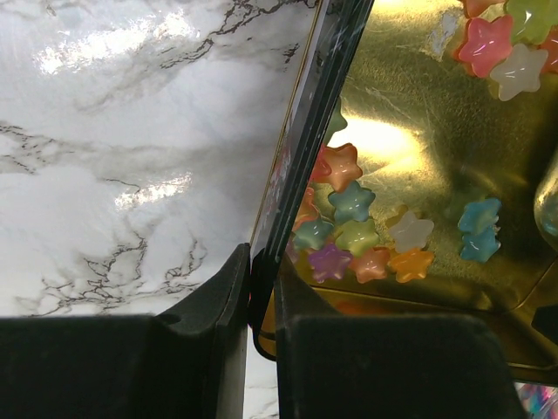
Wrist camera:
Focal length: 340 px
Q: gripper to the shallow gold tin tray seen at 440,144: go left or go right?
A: right
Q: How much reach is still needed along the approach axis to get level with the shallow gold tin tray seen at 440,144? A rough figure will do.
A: 0.04 metres
